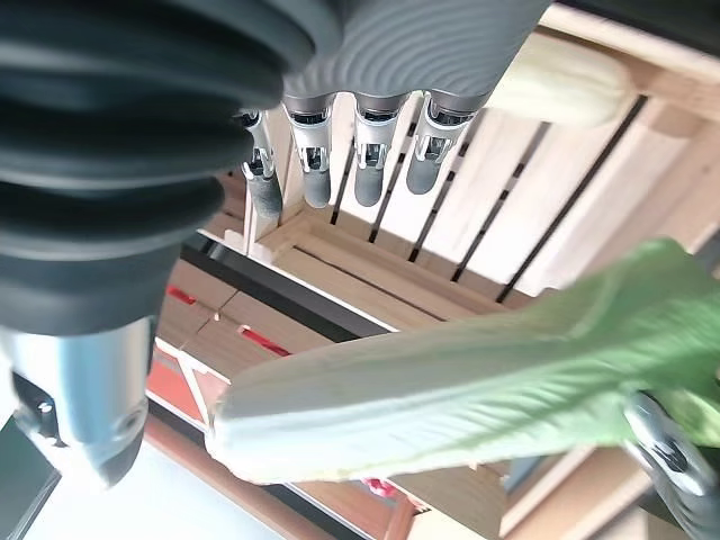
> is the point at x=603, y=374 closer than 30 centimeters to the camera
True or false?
True.
